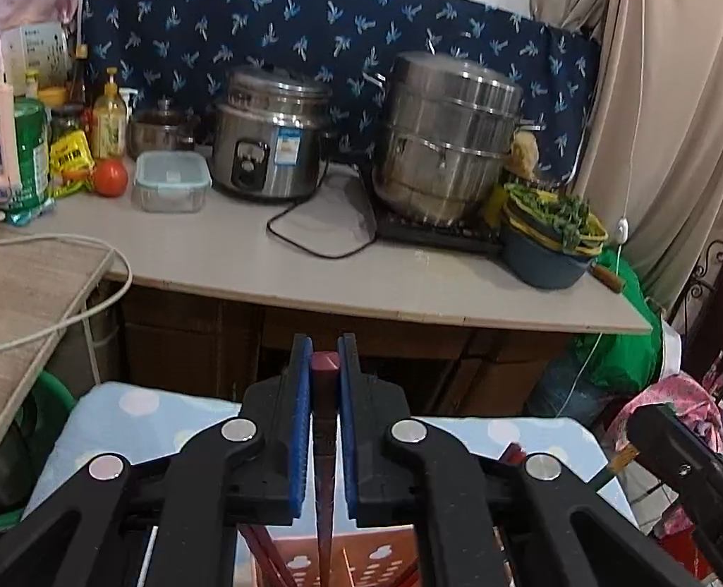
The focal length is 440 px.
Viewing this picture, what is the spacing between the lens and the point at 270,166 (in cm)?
81.9

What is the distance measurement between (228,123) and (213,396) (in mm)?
592

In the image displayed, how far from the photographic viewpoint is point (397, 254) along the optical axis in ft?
2.725

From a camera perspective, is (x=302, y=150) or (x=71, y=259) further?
(x=302, y=150)

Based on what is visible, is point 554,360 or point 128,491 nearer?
point 128,491

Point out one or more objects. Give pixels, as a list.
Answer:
- red chopstick [324, 488]

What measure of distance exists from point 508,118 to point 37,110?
867 millimetres

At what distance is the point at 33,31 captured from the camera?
0.645 meters

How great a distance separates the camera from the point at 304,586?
11.31 inches

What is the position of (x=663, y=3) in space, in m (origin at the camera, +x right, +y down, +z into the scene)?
(0.867, -0.740, 0.774)

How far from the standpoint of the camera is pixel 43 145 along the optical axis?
1.873ft

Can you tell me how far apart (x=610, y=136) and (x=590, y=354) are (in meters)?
0.588

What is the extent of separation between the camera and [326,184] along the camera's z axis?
105.9cm

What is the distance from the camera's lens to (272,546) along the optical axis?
0.730ft

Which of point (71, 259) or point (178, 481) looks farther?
point (71, 259)

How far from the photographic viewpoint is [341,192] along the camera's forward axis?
102.6cm

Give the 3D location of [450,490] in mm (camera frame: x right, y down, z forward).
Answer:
(15, 33, 67)

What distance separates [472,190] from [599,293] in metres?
0.391
